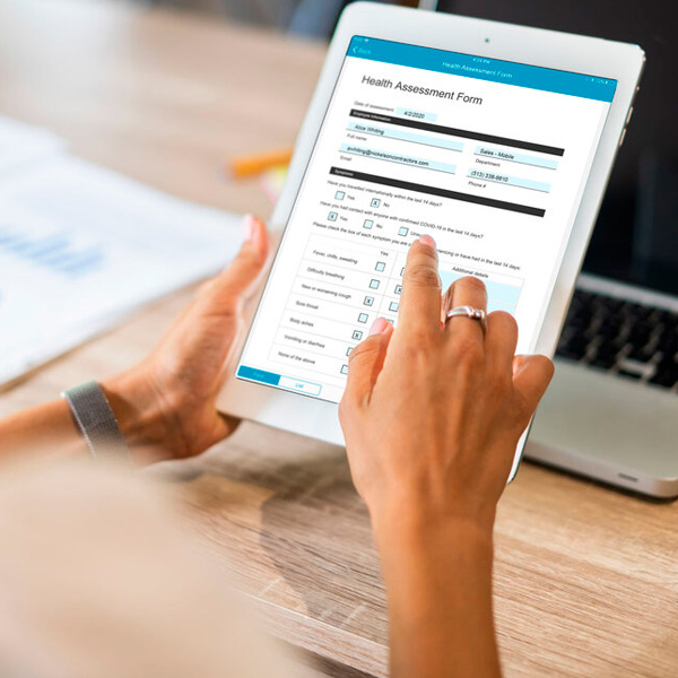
Input: Would you say the silver ring at pixel [469, 314] or the orange pencil at pixel [258, 162] is farther from the camera?
Output: That's the orange pencil.
Input: For this image, determine the depth of the tablet screen at pixel [416, 185].
Output: Estimated at 68.8 cm.
Input: Say the depth of the spot at pixel [196, 485].
Output: I'd say 68.7 cm.
Input: Determine whether the spot at pixel [215, 475] is located at a distance greater than 100 cm from the camera.
Output: no
